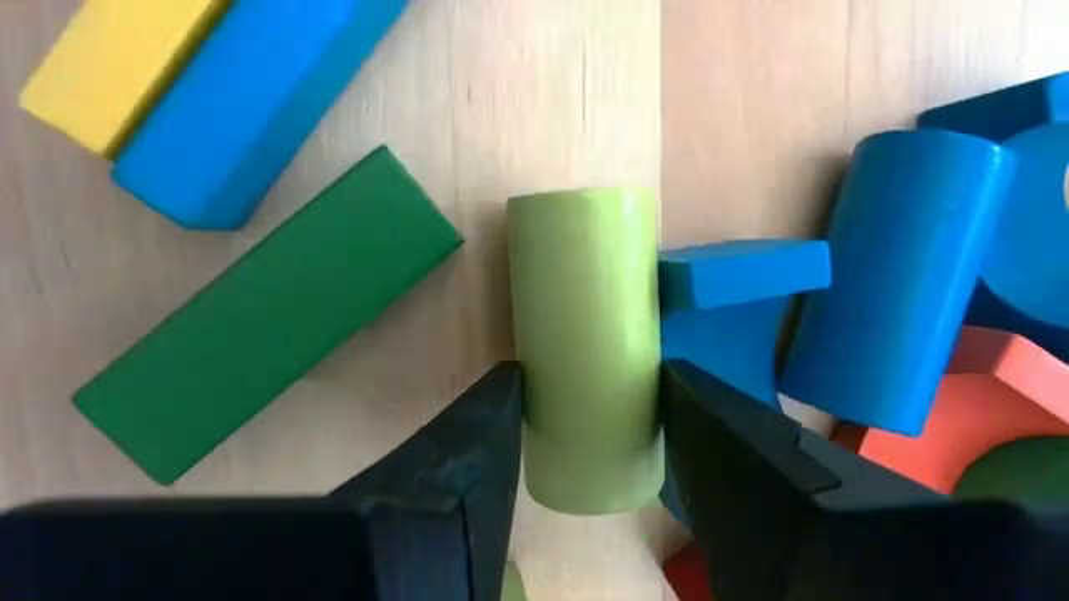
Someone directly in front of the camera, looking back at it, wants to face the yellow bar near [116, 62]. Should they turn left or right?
right
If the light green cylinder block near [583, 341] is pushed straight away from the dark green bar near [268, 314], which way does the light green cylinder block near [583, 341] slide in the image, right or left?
right
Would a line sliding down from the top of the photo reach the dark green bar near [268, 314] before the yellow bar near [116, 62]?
no
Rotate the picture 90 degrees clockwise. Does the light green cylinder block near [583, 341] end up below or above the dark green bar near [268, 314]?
below
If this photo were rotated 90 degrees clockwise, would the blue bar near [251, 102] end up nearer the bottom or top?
top
